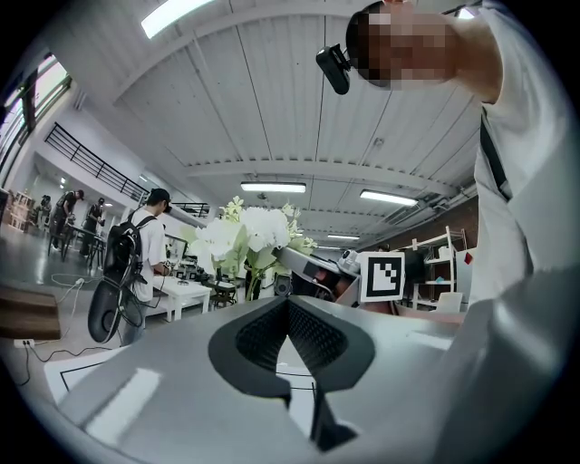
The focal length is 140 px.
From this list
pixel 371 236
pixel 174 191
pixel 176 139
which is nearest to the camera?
pixel 176 139

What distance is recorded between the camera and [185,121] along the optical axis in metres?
1.404

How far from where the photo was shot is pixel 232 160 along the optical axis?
2286mm

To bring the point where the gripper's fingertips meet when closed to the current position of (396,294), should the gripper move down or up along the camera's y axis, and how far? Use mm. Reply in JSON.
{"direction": "down", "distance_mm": 27}

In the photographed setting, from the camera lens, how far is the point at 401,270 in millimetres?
143

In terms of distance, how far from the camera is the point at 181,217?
2.286 metres

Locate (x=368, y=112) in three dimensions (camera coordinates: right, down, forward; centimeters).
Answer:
(95.7, -139.9, 118.8)

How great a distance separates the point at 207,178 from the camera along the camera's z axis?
2.888 m

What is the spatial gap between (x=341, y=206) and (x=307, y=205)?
0.927 m

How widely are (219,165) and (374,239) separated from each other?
5.581 m

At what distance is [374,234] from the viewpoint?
15.617ft

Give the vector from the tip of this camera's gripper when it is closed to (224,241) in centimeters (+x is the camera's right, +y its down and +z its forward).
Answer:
(-7.6, -4.1, 2.9)

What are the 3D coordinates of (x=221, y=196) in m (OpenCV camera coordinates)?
(-1.918, -0.988, 3.684)

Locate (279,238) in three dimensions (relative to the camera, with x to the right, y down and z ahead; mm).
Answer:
(-11, 12, 188)

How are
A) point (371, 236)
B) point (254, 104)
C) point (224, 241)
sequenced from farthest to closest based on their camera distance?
point (371, 236), point (254, 104), point (224, 241)

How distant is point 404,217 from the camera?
3095 mm

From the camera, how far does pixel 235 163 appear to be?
2271mm

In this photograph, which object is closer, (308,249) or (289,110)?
(308,249)

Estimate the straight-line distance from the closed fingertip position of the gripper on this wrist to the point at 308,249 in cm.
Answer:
10.7

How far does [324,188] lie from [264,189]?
1345 mm

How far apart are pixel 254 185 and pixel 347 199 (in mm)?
2264

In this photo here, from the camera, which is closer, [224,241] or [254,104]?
[224,241]

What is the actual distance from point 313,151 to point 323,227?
134.59 inches

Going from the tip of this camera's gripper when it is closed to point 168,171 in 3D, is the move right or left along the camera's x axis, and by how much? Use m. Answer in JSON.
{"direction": "left", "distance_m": 2.389}

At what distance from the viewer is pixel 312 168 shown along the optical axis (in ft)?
6.974

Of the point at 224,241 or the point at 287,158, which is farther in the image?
the point at 287,158

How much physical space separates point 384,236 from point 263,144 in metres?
5.192
